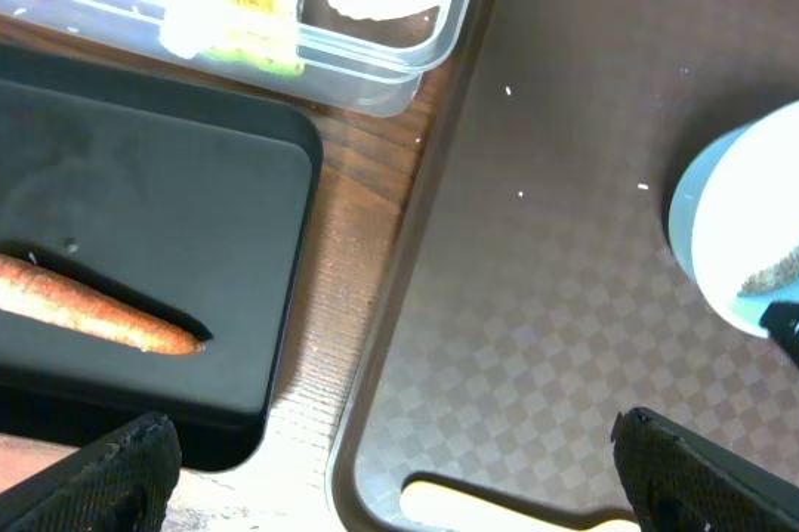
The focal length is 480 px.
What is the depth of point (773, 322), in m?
0.236
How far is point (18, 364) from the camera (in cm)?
26.9
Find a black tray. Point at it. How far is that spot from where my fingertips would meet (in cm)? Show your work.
Where the fingertips would meet: pixel (387, 436), depth ≈ 9.5 cm
Black tray: pixel (157, 169), depth ≈ 27.6 cm
Forward = object depth - fingertip depth = 27.6 - 9.5 = 18.1 cm
Right of the fingertips ≈ -13.5 cm
Down from the fingertips ≈ -9.0 cm
Straight-line distance = √(forward² + right² + down²) = √(18.1² + (-13.5)² + (-9.0)²) = 24.3 cm
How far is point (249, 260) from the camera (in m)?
0.277
